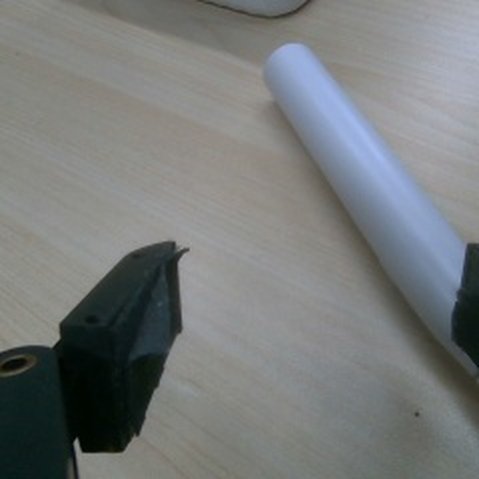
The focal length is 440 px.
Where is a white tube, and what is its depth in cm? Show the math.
Pixel: (416, 244)
Edge pixels: (359, 228), (417, 185)
Size in pixels = √((417 - 359)² + (228 - 185)²) = 72 px
Physical size ≈ 2.4 cm
Distance = focal length · physical size / size in pixels = 440 · 2.4 / 72 = 14.7 cm
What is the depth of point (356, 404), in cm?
13.0
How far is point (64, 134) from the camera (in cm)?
20.1
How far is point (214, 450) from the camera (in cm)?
12.5
